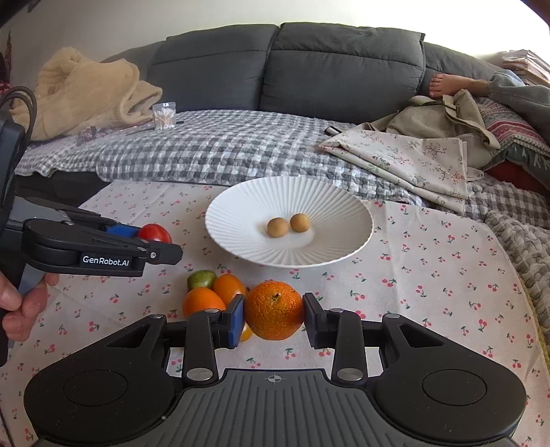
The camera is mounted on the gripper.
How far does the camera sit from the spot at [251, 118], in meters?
It's 0.756 m away.
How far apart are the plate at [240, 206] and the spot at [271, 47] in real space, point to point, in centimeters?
Around 86.2 cm.
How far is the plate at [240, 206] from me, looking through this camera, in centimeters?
About 36.5 cm.
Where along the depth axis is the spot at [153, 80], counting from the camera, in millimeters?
Somewhere near 925 mm.
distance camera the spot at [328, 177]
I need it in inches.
Roughly 17.0 in from the viewpoint.
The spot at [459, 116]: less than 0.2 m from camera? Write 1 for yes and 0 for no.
0
